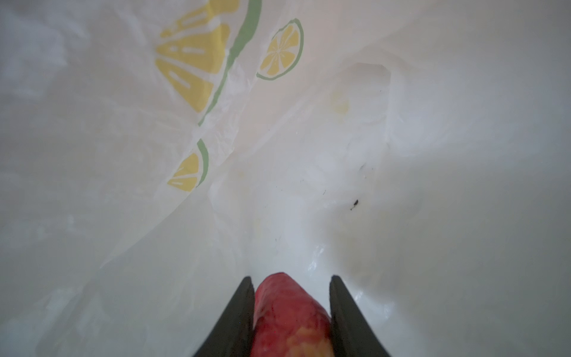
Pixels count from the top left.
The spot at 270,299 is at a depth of 9 centimetres.
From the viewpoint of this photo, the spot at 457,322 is 12 centimetres away.
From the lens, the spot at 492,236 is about 12 centimetres away.
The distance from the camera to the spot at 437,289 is 13 centimetres.
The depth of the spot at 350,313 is 7 centimetres.
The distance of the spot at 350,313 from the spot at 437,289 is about 9 centimetres.
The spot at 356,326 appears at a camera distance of 7 centimetres.
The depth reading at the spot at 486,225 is 12 centimetres.
